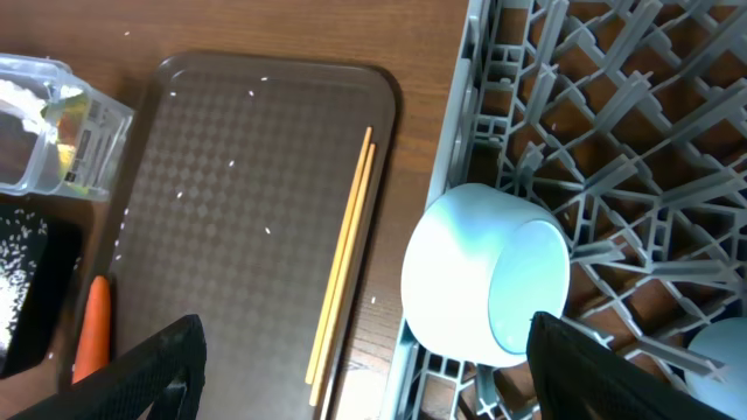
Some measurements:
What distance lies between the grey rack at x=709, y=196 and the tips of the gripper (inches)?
12.0 in.
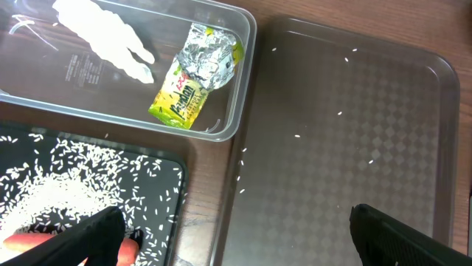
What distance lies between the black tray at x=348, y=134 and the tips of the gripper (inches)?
10.8 in.
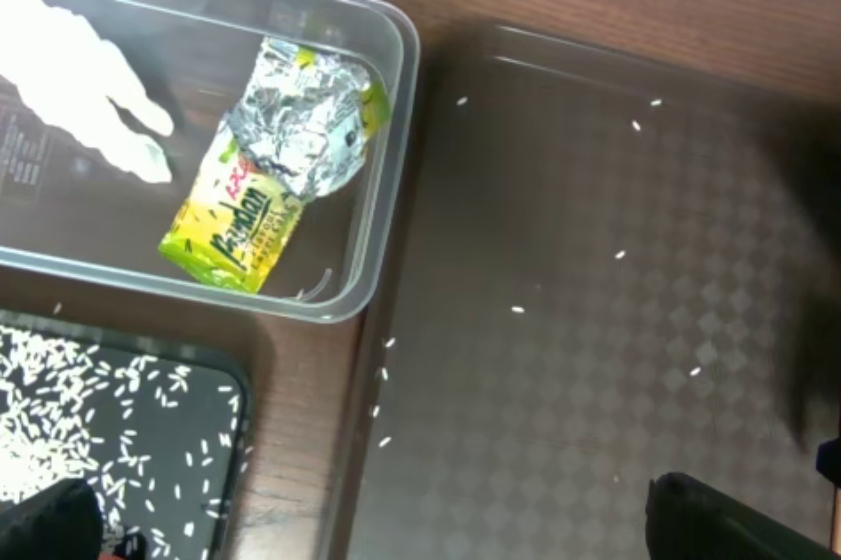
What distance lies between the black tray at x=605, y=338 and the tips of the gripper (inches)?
10.1 in.
